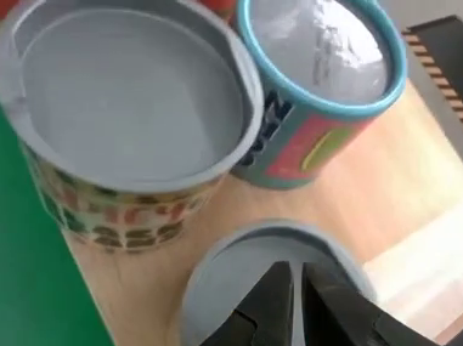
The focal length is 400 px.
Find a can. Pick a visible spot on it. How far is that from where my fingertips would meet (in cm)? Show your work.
Where the fingertips would meet: at (305, 282), depth ≈ 10.9 cm
Can: at (125, 77), depth ≈ 10.1 cm
Forward = object depth − fingertip depth = 10.1 − 10.9 = -0.8 cm
Right of the fingertips ≈ -4.7 cm
Down from the fingertips ≈ -5.4 cm
Total distance = √(forward² + right² + down²) = √((-0.8)² + (-4.7)² + (-5.4)²) = 7.2 cm
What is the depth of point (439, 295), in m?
0.19
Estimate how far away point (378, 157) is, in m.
0.20
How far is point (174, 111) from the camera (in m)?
0.10
